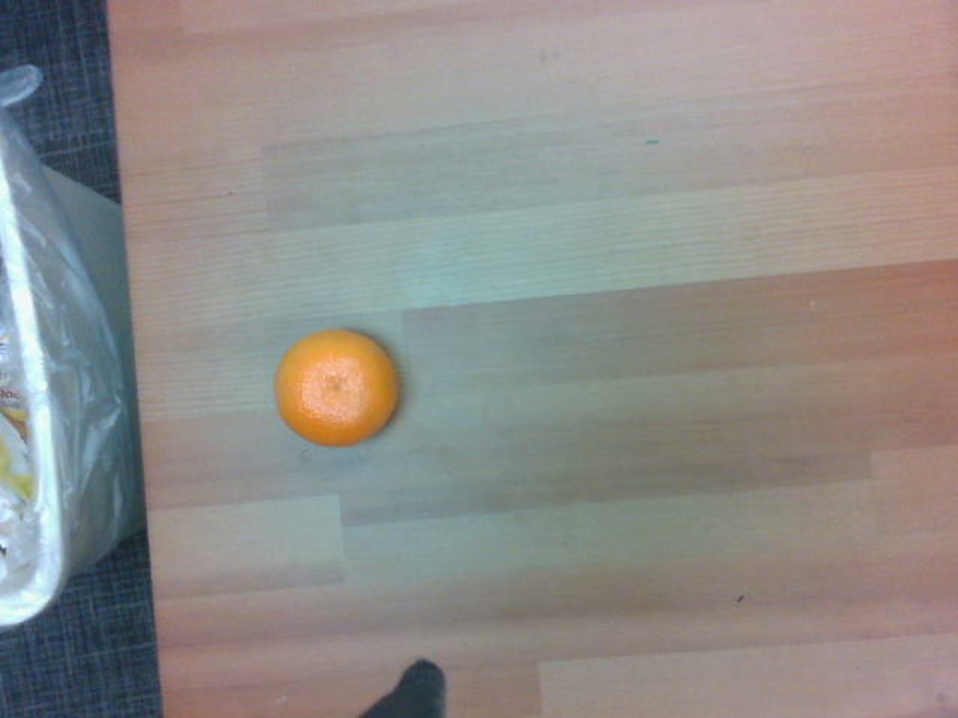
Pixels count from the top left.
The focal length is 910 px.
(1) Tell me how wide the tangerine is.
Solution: Somewhere near 0.055 metres.
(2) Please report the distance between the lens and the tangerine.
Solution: I'd estimate 0.398 metres.
